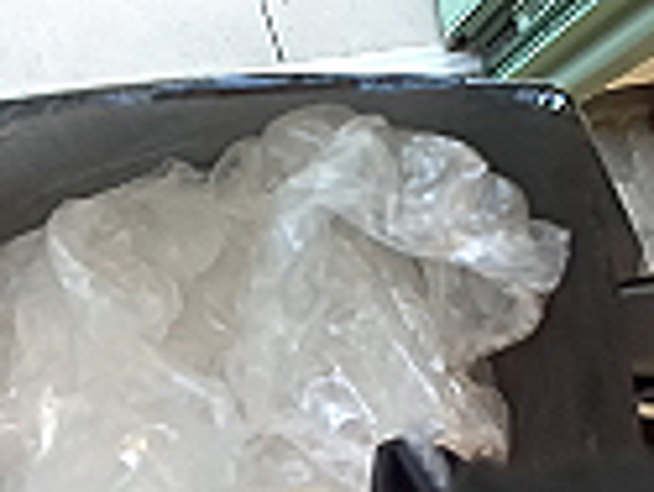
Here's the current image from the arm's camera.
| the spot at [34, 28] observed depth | 72.7 cm |
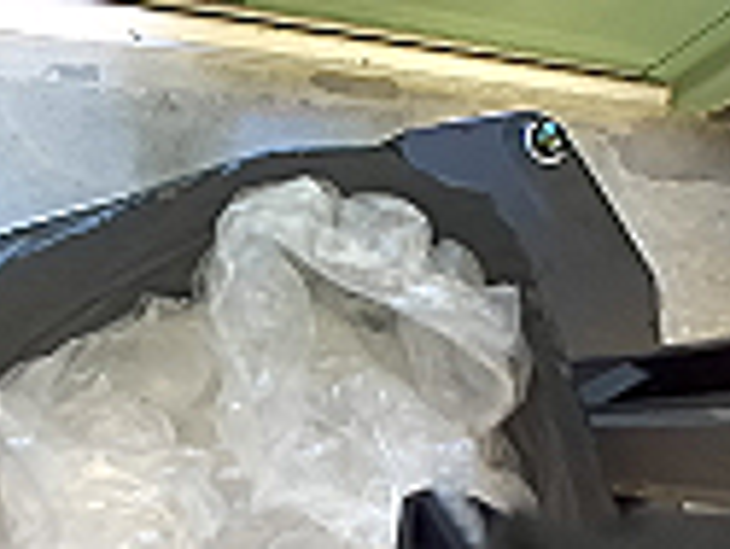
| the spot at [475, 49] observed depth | 103.7 cm |
